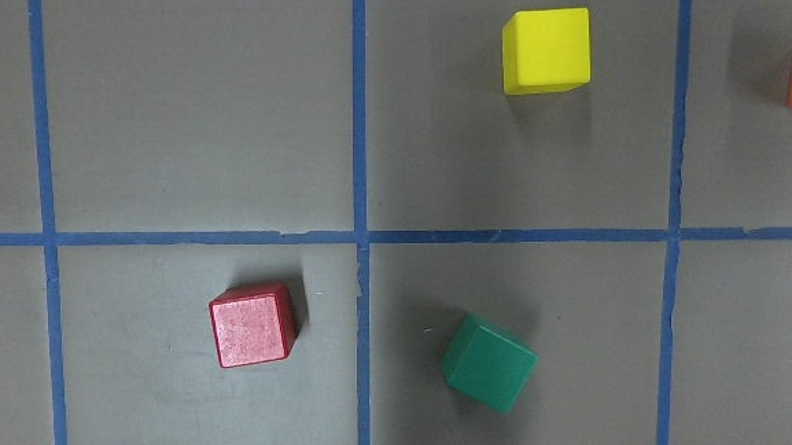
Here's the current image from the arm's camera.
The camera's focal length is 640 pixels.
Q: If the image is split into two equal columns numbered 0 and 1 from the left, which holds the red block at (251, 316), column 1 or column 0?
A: column 0
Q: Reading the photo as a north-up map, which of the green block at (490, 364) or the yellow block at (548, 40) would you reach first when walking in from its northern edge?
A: the yellow block
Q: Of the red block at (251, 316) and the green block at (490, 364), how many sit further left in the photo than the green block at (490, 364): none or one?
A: one
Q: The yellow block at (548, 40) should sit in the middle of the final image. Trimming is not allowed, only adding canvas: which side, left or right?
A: right
